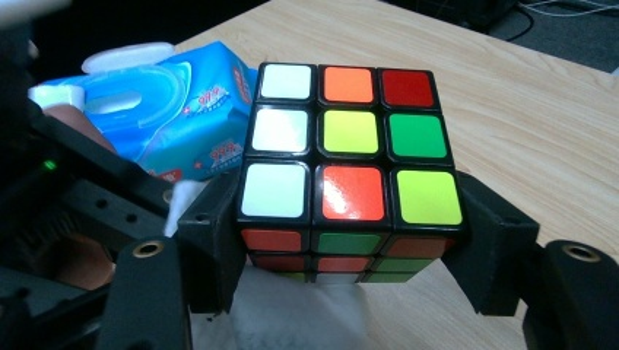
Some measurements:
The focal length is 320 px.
**Question:** How far into the scene is the surface at (346,270), counting from the camera? Roughly is fine.
**Answer:** 92 millimeters

**Question:** how much farther is the surface at (197,40) compared to the surface at (450,158)
Roughly is fine.
**Answer:** 382 millimeters

**Question:** depth check: the surface at (549,133) vs the surface at (47,264), which is farther
**Answer:** the surface at (549,133)

